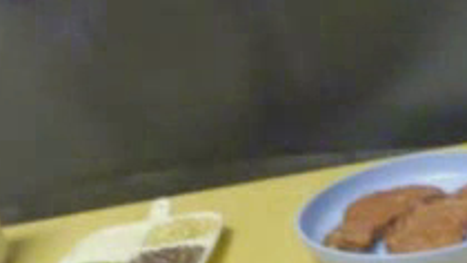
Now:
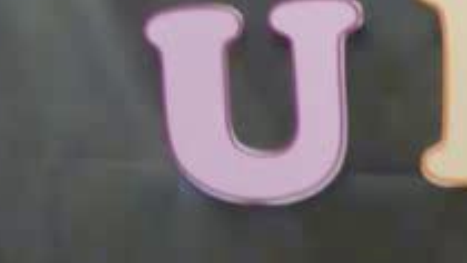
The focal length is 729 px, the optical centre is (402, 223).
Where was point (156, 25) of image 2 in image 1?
out of view
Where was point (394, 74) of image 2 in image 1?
out of view
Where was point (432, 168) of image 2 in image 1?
out of view
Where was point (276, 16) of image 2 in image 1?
out of view
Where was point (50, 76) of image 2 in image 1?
out of view
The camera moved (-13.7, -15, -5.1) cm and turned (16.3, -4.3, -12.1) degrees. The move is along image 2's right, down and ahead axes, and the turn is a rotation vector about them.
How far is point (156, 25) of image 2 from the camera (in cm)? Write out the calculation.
Match in image 1: out of view, so can't triangulate
Estimated depth ≈ 91.9 cm
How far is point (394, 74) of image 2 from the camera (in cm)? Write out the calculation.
Match in image 1: out of view, so can't triangulate
Estimated depth ≈ 88.6 cm
